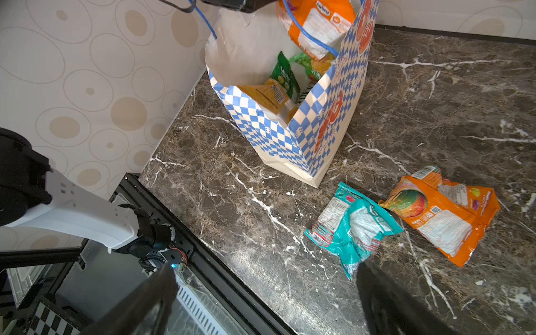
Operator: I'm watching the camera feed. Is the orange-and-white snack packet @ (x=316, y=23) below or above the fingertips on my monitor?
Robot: above
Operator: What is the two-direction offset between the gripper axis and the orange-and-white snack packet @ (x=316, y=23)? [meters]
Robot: right 0.067 meters; up 0.138 meters
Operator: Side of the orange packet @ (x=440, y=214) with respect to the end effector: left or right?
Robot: right
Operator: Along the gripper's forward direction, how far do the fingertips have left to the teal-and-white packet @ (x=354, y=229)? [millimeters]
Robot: roughly 208 millimeters
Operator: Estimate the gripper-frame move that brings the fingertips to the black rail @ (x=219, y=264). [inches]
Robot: left 4.7 inches; down 12.7 inches; forward 9.9 inches
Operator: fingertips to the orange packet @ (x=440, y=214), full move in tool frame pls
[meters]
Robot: right 0.282 meters; down 0.115 meters; forward 0.181 meters
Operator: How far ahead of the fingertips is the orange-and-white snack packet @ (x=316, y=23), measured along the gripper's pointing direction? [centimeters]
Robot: roughly 25.8 centimeters
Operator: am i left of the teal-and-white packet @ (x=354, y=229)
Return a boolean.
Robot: true
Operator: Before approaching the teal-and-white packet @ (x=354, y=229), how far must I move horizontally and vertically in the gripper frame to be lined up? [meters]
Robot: right 0.164 meters; down 0.172 meters
